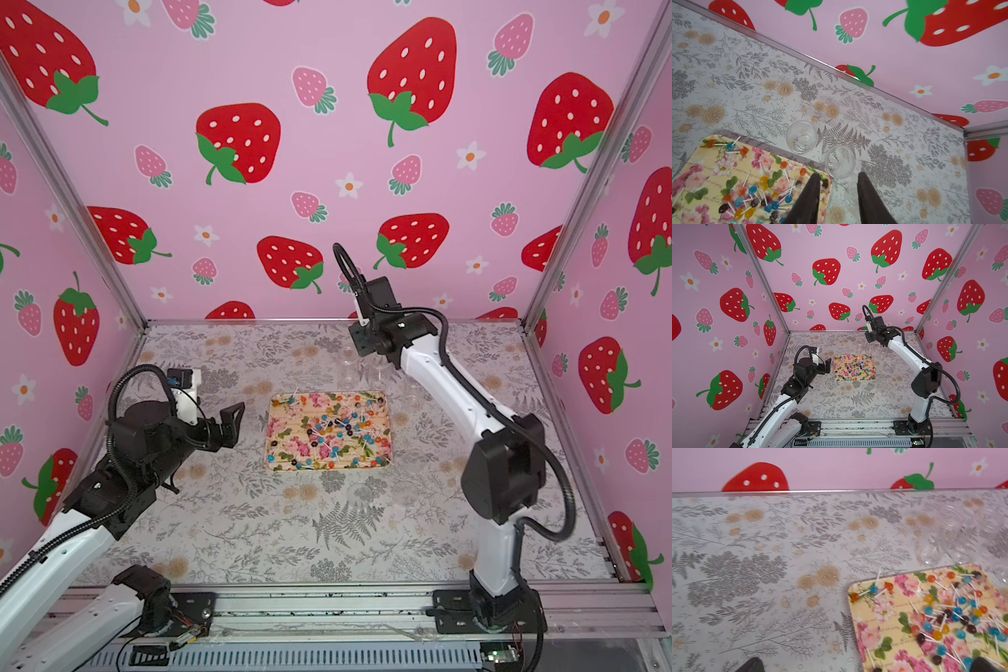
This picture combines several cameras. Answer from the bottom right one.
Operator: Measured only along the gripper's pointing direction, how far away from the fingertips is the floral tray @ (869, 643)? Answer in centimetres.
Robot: Approximately 17.0 centimetres.
